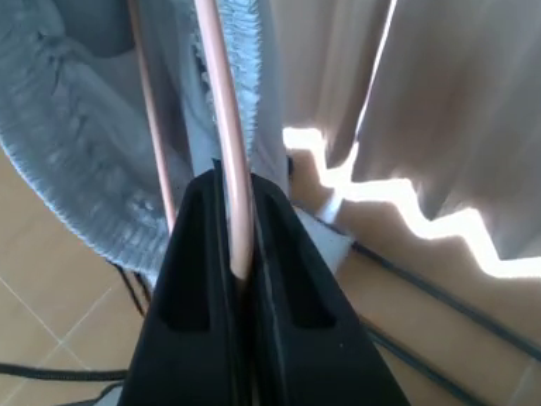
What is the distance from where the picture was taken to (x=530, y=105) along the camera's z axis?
0.867 m

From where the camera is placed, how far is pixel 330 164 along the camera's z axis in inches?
51.13

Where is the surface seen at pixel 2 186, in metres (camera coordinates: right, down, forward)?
(-0.826, -0.050, 1.293)

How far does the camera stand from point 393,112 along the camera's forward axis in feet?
3.463

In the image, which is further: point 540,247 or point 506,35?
point 540,247

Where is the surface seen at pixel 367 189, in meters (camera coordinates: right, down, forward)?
(0.252, -0.035, 1.276)

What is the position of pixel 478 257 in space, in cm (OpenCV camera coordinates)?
(49.8, 13.3, 119.1)

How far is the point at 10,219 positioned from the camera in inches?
49.10

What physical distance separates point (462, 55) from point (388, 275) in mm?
542

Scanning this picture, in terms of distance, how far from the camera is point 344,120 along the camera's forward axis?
115.5 cm

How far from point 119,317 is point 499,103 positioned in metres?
0.966

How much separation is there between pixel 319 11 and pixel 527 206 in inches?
25.69

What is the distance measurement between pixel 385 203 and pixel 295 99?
36.5cm

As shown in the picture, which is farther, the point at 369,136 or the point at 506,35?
the point at 369,136

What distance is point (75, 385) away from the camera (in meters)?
1.063

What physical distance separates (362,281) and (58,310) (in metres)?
0.793

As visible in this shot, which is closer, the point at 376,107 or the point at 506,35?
the point at 506,35

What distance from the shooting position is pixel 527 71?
0.827 m

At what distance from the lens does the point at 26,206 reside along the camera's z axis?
1.266 m

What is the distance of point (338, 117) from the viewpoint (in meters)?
1.153

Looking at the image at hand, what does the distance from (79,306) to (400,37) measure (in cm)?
97.8
